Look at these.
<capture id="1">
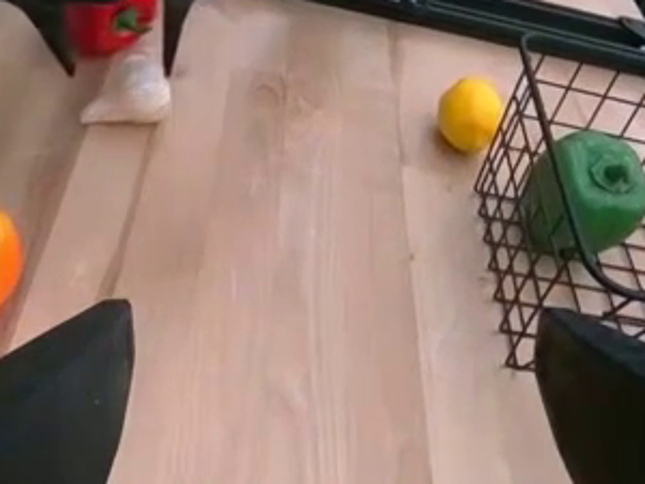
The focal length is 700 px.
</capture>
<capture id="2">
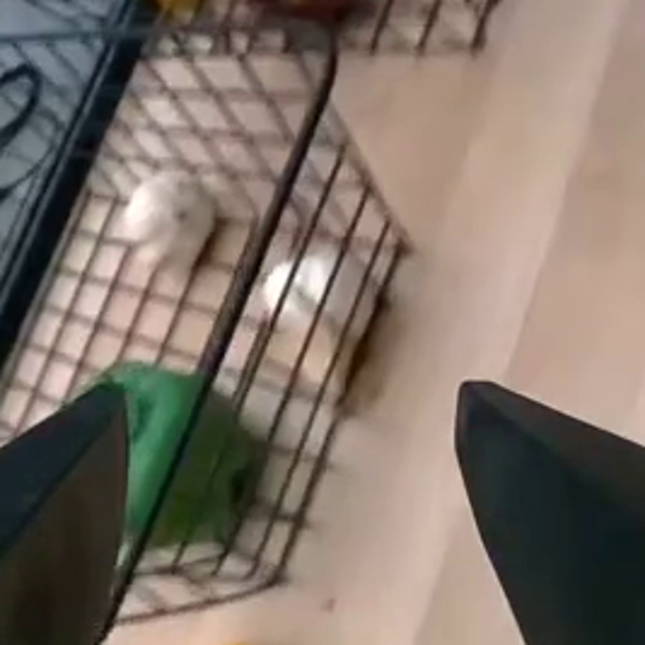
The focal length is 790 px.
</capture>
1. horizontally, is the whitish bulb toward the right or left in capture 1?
left
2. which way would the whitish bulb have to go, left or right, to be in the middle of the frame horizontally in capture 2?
right
